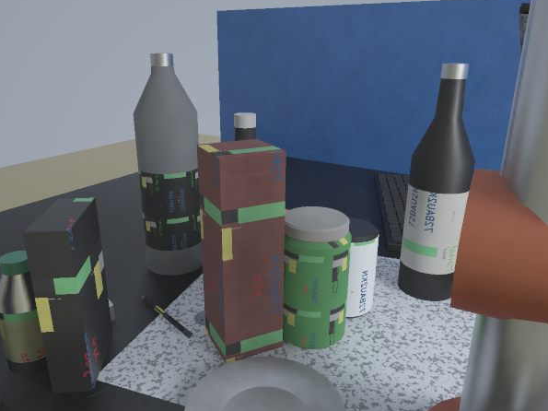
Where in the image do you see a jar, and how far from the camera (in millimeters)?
(315, 276), 474 millimeters

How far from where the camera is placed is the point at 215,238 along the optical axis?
0.45 m

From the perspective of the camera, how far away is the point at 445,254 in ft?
1.93

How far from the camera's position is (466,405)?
32.9cm

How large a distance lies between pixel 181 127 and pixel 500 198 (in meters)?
0.44

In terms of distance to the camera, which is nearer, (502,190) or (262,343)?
(502,190)

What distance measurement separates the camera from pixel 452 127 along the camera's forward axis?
0.55 meters

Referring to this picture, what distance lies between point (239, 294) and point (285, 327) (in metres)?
0.08

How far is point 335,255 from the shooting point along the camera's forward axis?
1.548 ft

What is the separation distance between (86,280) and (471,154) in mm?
459

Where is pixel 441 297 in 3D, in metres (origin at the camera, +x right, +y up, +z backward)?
(0.222, -0.122, -0.610)

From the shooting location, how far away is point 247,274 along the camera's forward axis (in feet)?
1.52

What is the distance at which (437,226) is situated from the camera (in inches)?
22.68

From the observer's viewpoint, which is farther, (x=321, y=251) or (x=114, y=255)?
(x=114, y=255)

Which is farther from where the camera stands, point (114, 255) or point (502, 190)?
point (114, 255)

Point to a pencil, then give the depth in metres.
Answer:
(168, 317), 0.556 metres

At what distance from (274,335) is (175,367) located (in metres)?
0.11

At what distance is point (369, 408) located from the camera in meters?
0.43

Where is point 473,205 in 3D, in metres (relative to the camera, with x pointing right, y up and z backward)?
(0.118, 0.000, -0.271)

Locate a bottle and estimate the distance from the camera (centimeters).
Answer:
(437, 194), 56.4 centimeters
